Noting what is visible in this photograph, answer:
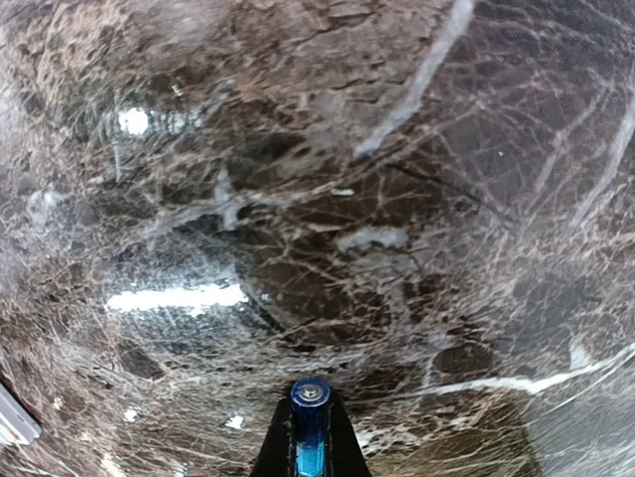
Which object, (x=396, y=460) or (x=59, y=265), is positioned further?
(x=396, y=460)

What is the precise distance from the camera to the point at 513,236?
0.07 metres

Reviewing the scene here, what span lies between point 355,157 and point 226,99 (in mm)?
28

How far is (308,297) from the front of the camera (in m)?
0.08

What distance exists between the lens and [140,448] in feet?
0.39

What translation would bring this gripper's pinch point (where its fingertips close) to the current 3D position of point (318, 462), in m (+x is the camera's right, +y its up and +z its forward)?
(0.003, -0.021, 0.002)

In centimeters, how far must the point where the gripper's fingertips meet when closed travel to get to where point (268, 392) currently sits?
1.4

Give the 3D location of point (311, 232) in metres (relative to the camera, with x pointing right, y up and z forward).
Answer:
(0.001, 0.002, 0.072)

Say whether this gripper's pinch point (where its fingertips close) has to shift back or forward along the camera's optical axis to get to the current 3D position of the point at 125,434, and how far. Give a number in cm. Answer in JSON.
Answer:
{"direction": "forward", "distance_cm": 2.3}

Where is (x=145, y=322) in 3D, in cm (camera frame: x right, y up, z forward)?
(-4.6, -2.3, 8.7)

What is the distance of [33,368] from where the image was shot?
0.351 feet

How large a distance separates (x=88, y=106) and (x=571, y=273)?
0.13 meters

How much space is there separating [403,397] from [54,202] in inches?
4.48

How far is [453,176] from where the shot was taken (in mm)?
65

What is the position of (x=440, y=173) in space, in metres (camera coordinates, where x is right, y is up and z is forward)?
(0.027, 0.013, 0.065)

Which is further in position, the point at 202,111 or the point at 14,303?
the point at 14,303

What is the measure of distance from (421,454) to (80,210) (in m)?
0.14

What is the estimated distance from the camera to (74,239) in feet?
0.26

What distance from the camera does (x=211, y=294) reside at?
0.265 feet

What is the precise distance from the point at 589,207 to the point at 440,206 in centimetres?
4.2

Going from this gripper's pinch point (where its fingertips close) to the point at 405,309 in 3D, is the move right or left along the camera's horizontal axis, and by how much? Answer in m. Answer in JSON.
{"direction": "right", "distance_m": 0.023}

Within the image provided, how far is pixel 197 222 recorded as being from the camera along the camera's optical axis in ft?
0.24

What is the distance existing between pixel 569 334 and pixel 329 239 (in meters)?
0.08

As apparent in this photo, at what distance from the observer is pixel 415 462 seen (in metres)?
0.11

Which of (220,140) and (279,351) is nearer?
(220,140)
